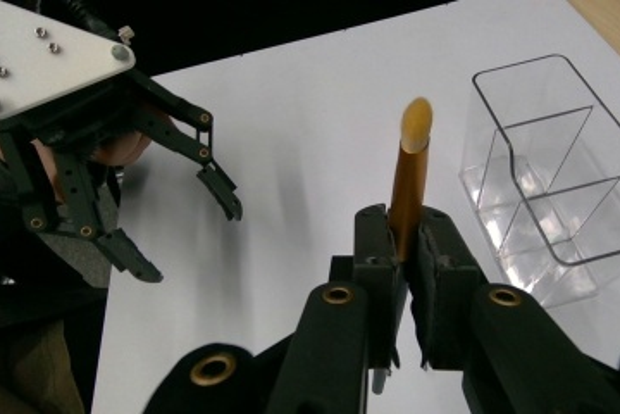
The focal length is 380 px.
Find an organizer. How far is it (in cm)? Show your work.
Pixel: (570, 163)
Edges: (480, 222), (619, 124)
Size in pixels = sqrt((619 - 480)^2 + (222 - 124)^2) = 170 px
Physical size: about 11.5 cm
Distance from the camera = focal length * physical size / size in pixels = 380 * 11.5 / 170 = 25.7 cm
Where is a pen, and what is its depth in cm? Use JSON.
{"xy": [409, 176], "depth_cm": 8.6}
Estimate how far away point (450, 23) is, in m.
0.424
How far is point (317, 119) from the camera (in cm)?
37.3
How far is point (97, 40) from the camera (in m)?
0.178
